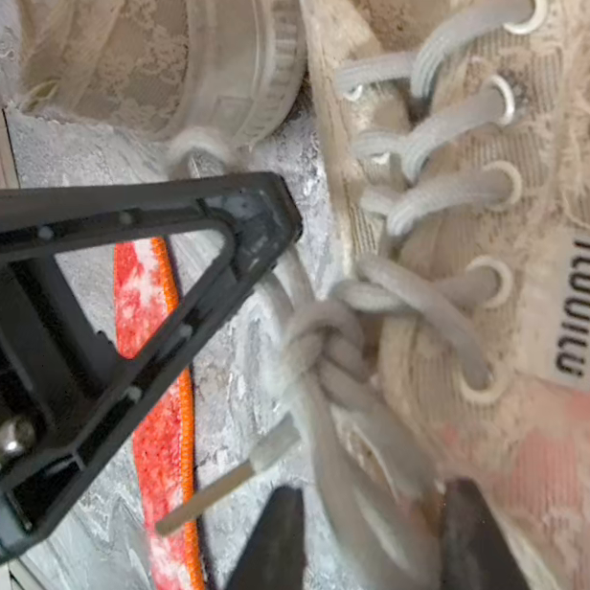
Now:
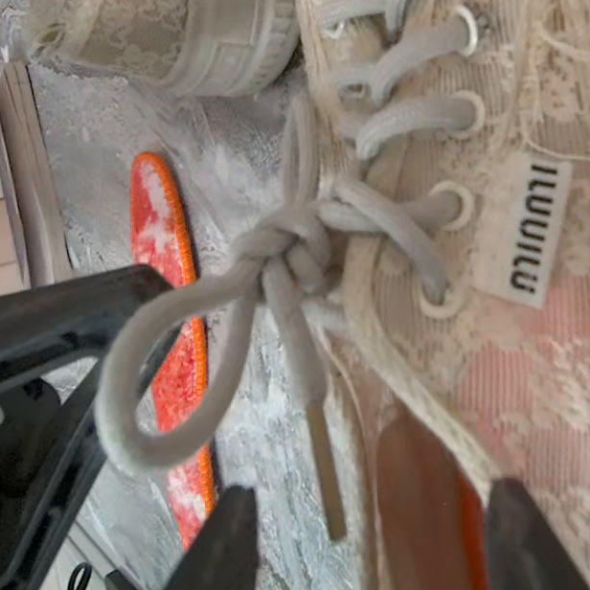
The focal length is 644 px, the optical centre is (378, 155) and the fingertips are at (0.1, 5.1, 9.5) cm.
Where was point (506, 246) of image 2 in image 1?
[550, 326]
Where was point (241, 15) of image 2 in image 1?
[242, 68]
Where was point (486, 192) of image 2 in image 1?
[525, 267]
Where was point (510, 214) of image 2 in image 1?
[553, 291]
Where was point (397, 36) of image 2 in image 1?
[426, 104]
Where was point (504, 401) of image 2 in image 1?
[553, 494]
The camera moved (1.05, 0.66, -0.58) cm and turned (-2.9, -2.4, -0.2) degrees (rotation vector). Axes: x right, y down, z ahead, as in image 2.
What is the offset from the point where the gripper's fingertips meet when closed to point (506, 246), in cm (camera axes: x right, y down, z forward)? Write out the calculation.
Same point in image 1: (550, 326)
Lens distortion: small
Corrected for the turn = (550, 326) rotated by (2.9, 2.4, 0.2) degrees = (576, 294)
Disparity in x = 576 - 506 = 70 px
Pixels from centre = 576 - 378 = 198 px
Depth = (focal length * move right - pixels from centre * move ahead) / disparity = (644 * 1.05 - 198 * (-0.58)) / 70 = (676.2 - (-114.84)) / 70 = 791.04 / 70 = 11.3 cm
Right of the camera = (x - centre x) * depth / focal length = (506 - 378) * 11.3 / 644 = 2.2 cm
Down from the camera = (y - centre y) * depth / focal length = (246 - 155) * 11.3 / 644 = 1.6 cm
Offset = (right, down, depth) - fingertips = (2.2, 1.6, 11.3) - (0.1, 5.1, 9.5) = (2.1, -3.5, 1.8) cm
Is that point where the fingertips would close? no
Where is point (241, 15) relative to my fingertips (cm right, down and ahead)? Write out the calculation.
Same point in image 1: (242, 68)
Lens distortion: small
Corrected for the turn = (242, 68) rotated by (2.9, 2.4, 0.2) degrees = (269, 35)
Disparity in x = 269 - 241 = 28 px
Pixels from centre = 269 - 378 = -109 px
Depth = (focal length * move right - pixels from centre * move ahead) / disparity = (644 * 1.05 - (-109) * (-0.58)) / 28 = (676.2 - 63.22) / 28 = 612.98 / 28 = 21.9 cm
Right of the camera ≈ -4.6 cm
Down from the camera ≈ -4.4 cm
Offset = (right, down, depth) - fingertips = (-4.6, -4.4, 21.9) - (0.1, 5.1, 9.5) = (-4.7, -9.5, 12.4) cm
Is that point where the fingertips would close? no
